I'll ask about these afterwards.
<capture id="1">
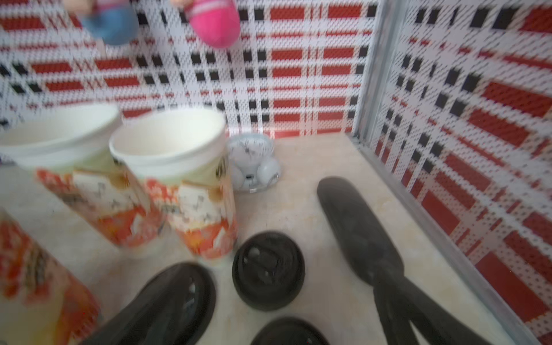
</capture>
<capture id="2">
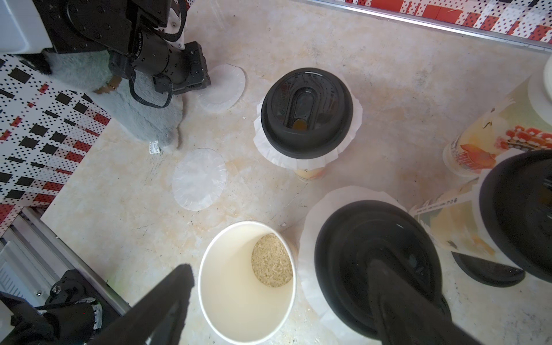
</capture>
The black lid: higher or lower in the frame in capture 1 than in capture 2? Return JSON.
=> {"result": "lower"}
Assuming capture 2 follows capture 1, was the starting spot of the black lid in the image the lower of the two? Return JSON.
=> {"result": "yes"}
